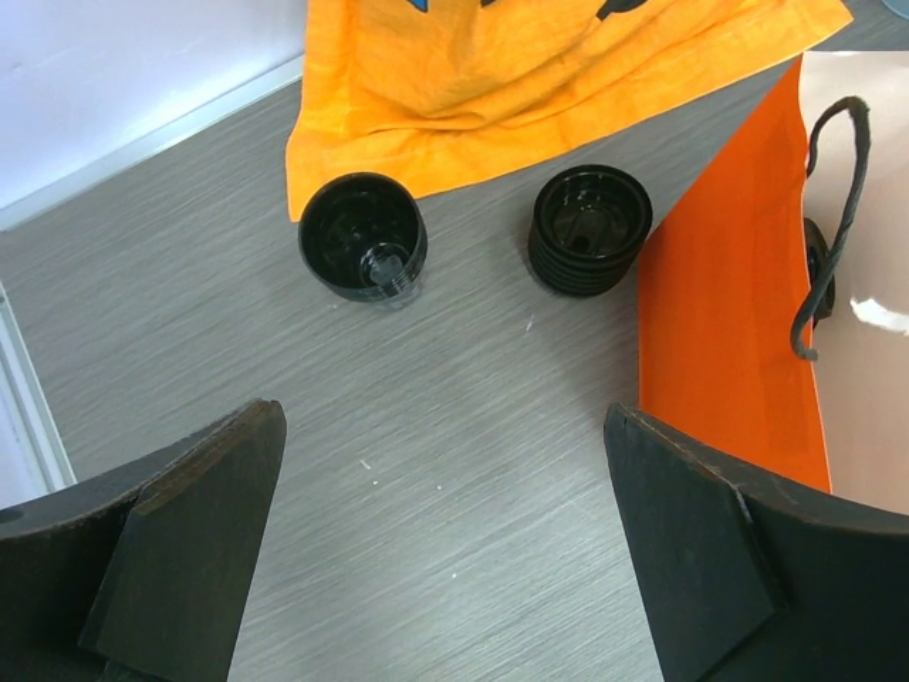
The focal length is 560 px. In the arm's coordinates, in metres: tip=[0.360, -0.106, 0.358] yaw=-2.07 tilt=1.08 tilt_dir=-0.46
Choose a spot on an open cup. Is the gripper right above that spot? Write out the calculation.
Open cup: pixel (362, 235)
Going straight down, the gripper lands at: (480, 444)
Offset right in the image ≈ -0.092 m
Offset up in the image ≈ 0.169 m
Image right, in the arm's axes = (cos(yaw), sin(yaw)) = (cos(-2.07), sin(-2.07)) = (-0.479, -0.878)
Image up, in the arm's axes = (-sin(yaw), cos(yaw)) = (0.878, -0.479)
Move = offset right * image right + offset up * image up = -0.092 * (-0.479, -0.878) + 0.169 * (0.878, -0.479) = (0.192, 0.000) m
Target = tip + move = (0.360, -0.106) + (0.192, 0.000) = (0.552, -0.106) m
Distance to move = sqrt(0.192^2 + 0.000^2) = 0.192 m
Lined up (within 0.02 m)? 0.192 >= 0.02, so no
